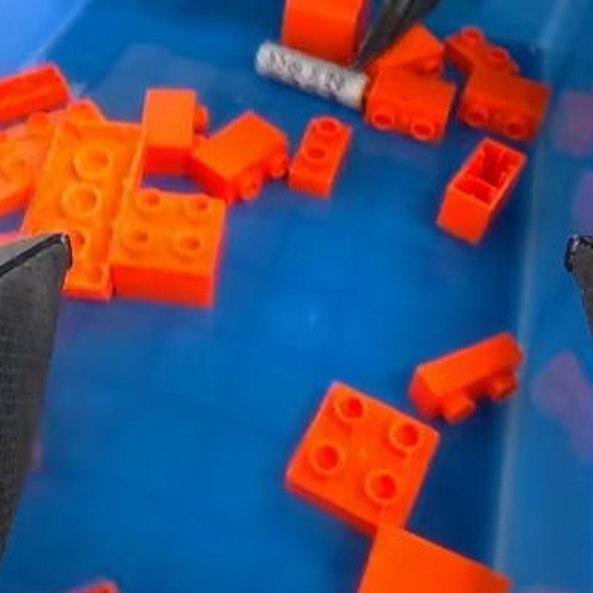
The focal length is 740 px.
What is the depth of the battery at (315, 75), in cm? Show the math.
True span ≈ 4.6 cm
Opposite edges: (256, 54), (364, 93)
Apparent span = √((364 − 256)² + (93 − 54)²) = 115 px
Depth = focal length × true span ÷ apparent span = 740 × 4.6 ÷ 115 = 29.6 cm
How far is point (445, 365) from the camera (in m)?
0.195
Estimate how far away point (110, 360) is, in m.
0.209
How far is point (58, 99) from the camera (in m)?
0.269
